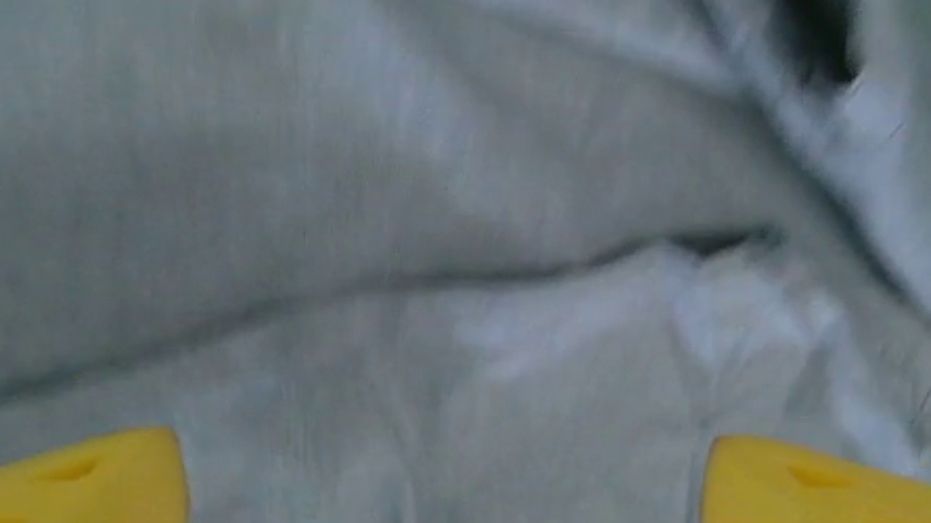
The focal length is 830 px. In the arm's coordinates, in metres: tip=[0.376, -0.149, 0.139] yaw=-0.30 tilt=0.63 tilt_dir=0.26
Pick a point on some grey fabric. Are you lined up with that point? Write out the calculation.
Grey fabric: pixel (235, 107)
Going straight down, the gripper lands at: (179, 260)
Gap right in the image ≈ 0.013 m
Gap up in the image ≈ 0.035 m
Image right, in the arm's axes = (cos(yaw), sin(yaw)) = (cos(-0.30), sin(-0.30)) = (0.955, -0.296)
Image up, in the arm's axes = (-sin(yaw), cos(yaw)) = (0.296, 0.955)
Move = gap right × image right + gap up × image up = 0.013 × (0.955, -0.296) + 0.035 × (0.296, 0.955) = (0.023, 0.030) m
Target = tip + move = (0.376, -0.149) + (0.023, 0.030) = (0.399, -0.119) m
Length of the move = √(0.023² + 0.030²) = 0.038 m
Lined up (within 0.02 m)? 0.038 ≥ 0.02, so no
